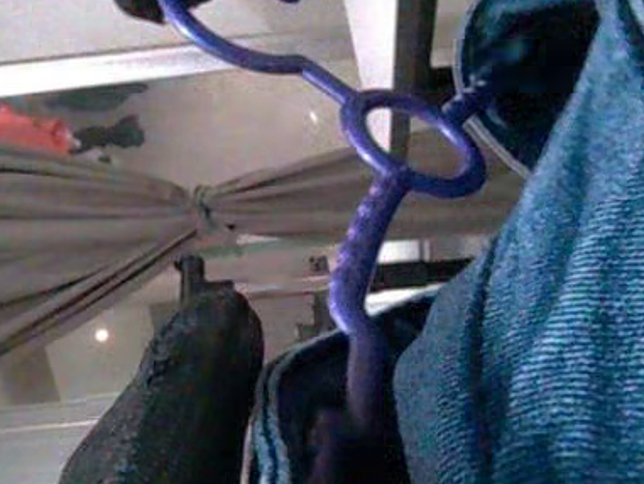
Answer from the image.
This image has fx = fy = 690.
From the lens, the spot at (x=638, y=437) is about 62 mm away.
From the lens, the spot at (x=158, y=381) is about 71 mm away.
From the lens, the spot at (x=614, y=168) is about 76 mm away.
